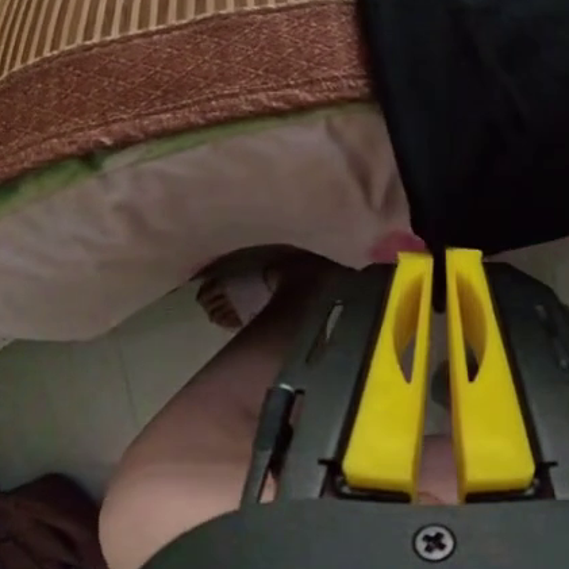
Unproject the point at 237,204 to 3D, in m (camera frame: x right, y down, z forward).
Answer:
(-0.031, -0.049, 0.243)

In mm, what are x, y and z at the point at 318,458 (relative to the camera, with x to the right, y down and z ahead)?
(5, 33, 69)

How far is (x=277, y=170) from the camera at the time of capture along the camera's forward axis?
0.727 ft

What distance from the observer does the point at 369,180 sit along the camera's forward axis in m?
0.228

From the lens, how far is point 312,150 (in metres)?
0.211

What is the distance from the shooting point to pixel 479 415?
0.066 meters

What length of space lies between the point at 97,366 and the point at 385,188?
2.543 feet

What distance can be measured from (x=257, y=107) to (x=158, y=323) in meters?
0.670

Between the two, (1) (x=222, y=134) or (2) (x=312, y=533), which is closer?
(2) (x=312, y=533)

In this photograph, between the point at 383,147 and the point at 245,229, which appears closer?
the point at 383,147

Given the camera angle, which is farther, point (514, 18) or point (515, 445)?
point (514, 18)

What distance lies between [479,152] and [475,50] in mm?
66

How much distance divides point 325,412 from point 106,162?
0.635 feet

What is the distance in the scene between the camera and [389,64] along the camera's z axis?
0.183m

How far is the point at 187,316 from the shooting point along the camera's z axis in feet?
2.573

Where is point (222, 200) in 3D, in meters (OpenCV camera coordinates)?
(-0.040, -0.051, 0.239)

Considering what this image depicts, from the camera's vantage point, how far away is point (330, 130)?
0.661ft

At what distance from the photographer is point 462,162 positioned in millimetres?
210

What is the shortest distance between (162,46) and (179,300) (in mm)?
627

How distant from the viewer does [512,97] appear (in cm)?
18.8

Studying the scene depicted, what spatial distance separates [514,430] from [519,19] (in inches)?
10.21
